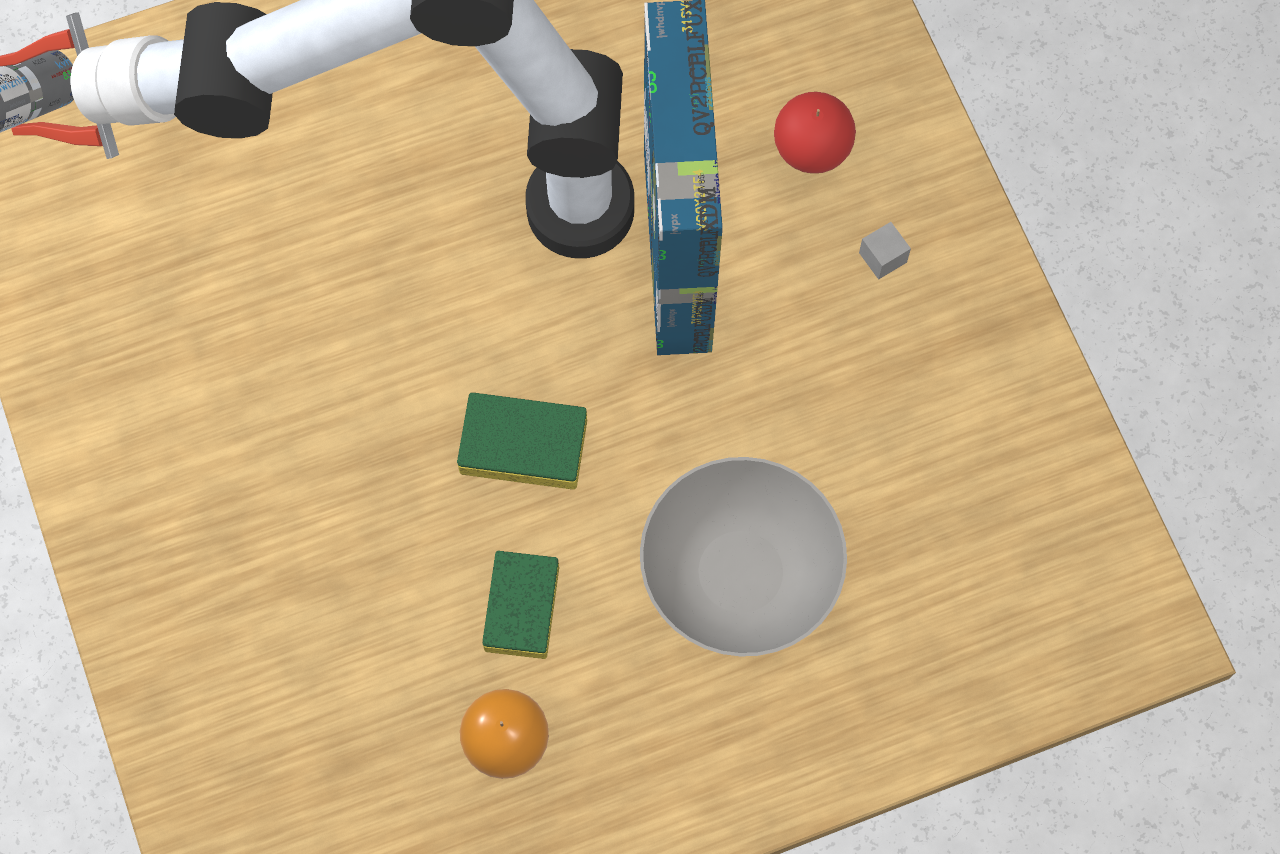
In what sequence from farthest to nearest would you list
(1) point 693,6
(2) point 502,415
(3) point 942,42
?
(3) point 942,42
(2) point 502,415
(1) point 693,6

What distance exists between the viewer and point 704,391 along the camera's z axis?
206.1 centimetres

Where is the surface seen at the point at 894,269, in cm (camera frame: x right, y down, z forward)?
(23.6, -14.6, 209.9)

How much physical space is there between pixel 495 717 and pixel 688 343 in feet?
1.28

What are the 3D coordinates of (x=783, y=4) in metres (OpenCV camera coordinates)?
(0.139, -0.409, 2.193)

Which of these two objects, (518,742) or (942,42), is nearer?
(518,742)

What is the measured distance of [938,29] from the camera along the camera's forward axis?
3000mm

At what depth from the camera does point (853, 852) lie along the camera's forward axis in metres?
2.64

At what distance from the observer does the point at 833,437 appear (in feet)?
6.71

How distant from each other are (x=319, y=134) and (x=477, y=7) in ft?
1.62

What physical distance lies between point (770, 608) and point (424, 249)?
0.47m

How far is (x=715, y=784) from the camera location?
1943 millimetres

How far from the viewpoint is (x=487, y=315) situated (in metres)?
2.08

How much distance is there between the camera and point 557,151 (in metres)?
1.91

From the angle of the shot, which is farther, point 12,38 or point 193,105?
point 12,38

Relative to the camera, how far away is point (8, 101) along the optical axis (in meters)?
1.92

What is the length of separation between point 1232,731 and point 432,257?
1188 millimetres
